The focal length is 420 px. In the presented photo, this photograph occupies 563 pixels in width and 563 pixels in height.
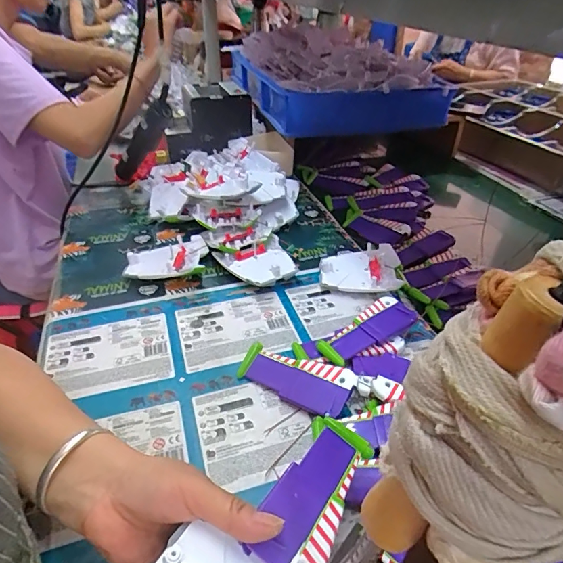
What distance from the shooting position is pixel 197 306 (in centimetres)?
54.3

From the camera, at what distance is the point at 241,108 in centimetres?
84.9

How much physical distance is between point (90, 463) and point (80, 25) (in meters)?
2.679

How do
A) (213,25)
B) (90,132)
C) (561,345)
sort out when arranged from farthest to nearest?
(213,25), (90,132), (561,345)

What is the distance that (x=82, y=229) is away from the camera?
2.287ft

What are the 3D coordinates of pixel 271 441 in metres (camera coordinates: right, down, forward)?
(-0.010, 0.148, 0.390)

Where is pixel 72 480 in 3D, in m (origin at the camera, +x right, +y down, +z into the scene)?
(-0.135, 0.128, 0.274)

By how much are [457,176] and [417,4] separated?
1.664 ft

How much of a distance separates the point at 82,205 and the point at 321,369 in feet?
1.835

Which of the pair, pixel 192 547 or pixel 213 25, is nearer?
pixel 192 547

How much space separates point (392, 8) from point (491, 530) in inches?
22.12

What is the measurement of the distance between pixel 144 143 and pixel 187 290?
0.292 metres

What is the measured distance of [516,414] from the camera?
0.094 m

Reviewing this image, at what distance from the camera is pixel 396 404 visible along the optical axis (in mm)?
396

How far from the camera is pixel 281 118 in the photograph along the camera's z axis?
2.687ft

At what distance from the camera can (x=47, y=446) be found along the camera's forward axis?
29.1cm

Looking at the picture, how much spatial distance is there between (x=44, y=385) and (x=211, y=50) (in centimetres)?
130.3

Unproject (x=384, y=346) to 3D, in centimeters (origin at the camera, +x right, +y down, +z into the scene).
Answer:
(11.3, 7.2, 46.7)

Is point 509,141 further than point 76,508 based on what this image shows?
Yes

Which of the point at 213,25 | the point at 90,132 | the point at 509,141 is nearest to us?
the point at 90,132

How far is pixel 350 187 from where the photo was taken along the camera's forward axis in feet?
2.700

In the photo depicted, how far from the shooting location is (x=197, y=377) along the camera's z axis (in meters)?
0.452

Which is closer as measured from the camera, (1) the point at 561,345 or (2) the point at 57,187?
(1) the point at 561,345
